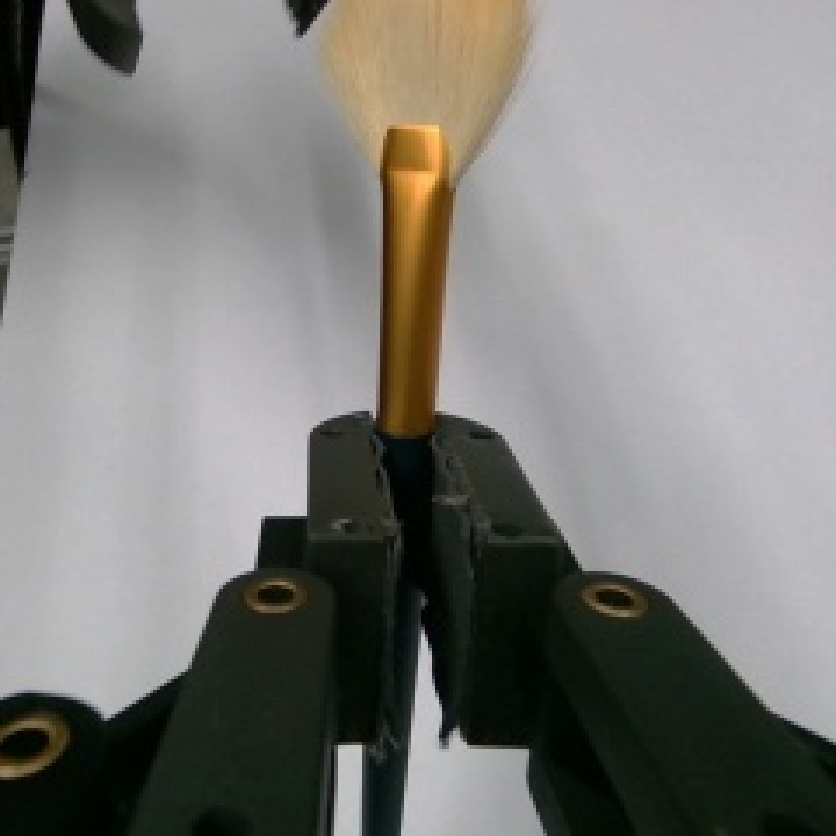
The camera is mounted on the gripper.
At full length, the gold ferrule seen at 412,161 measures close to 36 mm.
